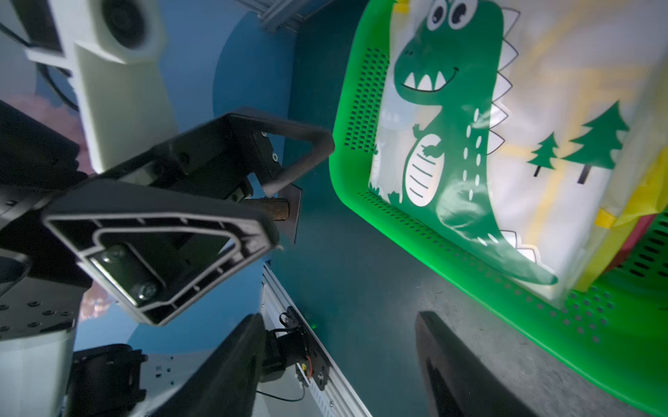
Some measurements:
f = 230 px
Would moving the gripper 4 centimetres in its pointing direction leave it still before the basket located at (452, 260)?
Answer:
yes
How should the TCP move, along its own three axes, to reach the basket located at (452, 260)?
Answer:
right 10.8 centimetres, down 5.2 centimetres, forward 10.7 centimetres
